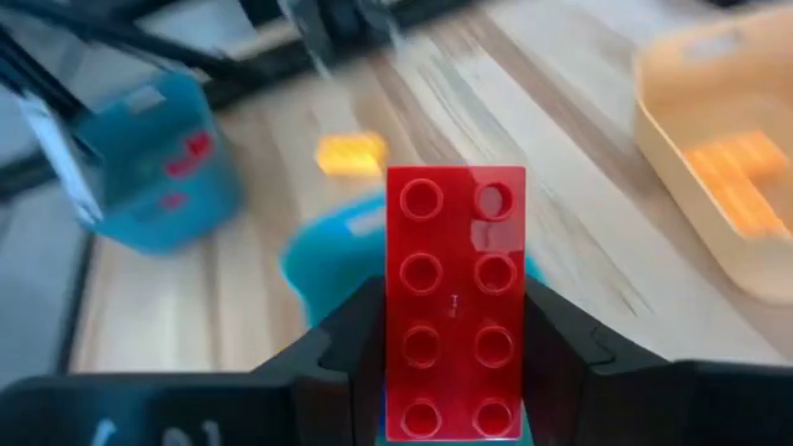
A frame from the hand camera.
Q1. Width of the yellow block located at [351, 154] please. Answer in cm. Leave out the unit.
A1. 4

Q2. Which one's further back, the blue bin located at [169, 193] or the red block located at [455, 206]?
A2. blue bin

Q3. Ranking the yellow block located at [351, 154] and the teal bin located at [335, 255] by distance from the camera, which comes out farther?
A3. yellow block

